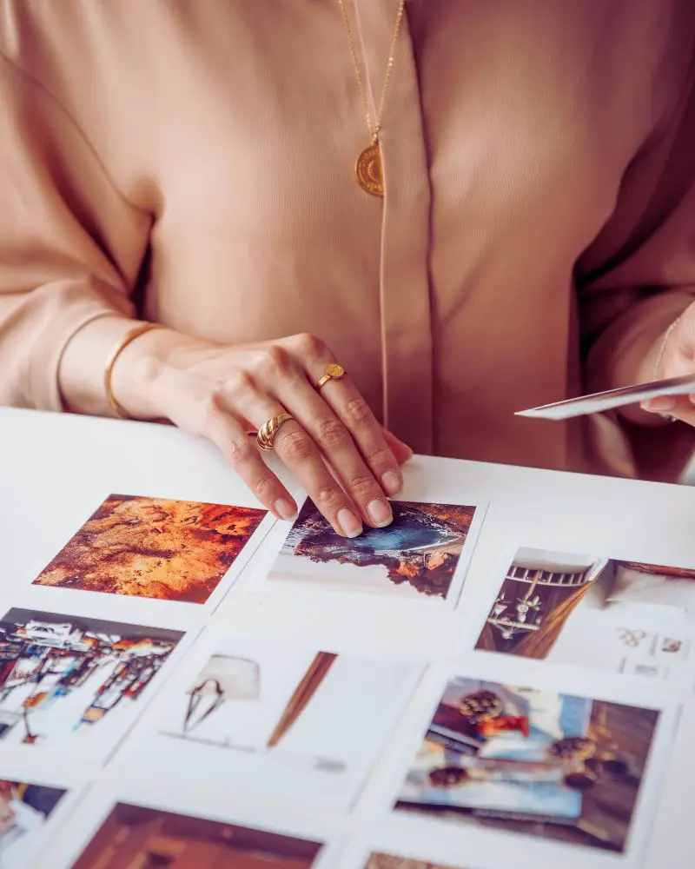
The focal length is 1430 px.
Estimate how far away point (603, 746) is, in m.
0.566
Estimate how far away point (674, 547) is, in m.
0.674
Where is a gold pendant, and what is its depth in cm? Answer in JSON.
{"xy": [370, 170], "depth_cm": 82.9}
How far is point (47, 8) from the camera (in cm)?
81.4
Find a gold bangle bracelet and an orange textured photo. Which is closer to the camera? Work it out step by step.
Gold bangle bracelet: pixel (115, 356), depth ~ 82.6 cm
Orange textured photo: pixel (154, 548), depth ~ 68.4 cm
Comparison: 68.4 < 82.6
Answer: orange textured photo
